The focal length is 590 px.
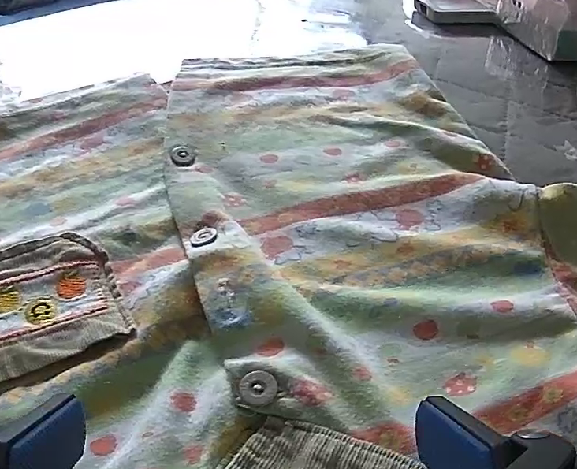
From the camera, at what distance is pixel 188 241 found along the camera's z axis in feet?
0.837

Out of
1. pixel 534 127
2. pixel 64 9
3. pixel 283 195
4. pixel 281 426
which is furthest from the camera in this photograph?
pixel 64 9

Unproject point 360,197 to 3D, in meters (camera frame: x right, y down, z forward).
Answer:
(0.034, -0.018, 0.278)

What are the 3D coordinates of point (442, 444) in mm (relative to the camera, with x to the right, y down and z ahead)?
(34, 45, 120)

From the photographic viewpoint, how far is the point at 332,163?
0.303m

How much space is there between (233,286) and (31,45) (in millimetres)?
335

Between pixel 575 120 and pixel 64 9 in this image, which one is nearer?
pixel 575 120

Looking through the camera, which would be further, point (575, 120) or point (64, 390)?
point (575, 120)

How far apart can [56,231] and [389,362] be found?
16.2 centimetres

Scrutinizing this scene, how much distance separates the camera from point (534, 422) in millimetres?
186

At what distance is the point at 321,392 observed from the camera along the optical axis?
18.5cm

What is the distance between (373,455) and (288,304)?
6.7 cm

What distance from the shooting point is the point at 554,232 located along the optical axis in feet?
0.849

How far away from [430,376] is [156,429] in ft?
0.322

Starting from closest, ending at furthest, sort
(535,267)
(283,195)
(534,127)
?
(535,267) < (283,195) < (534,127)

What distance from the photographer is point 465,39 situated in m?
0.464

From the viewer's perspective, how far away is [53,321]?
0.217 m

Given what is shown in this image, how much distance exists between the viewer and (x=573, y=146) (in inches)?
13.48

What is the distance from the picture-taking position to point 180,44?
428mm

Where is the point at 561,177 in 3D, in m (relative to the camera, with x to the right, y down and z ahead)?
(0.159, -0.034, 0.313)

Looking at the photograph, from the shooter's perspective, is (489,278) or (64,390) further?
(489,278)

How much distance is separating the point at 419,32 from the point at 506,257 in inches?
11.11

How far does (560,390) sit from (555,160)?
18.0cm
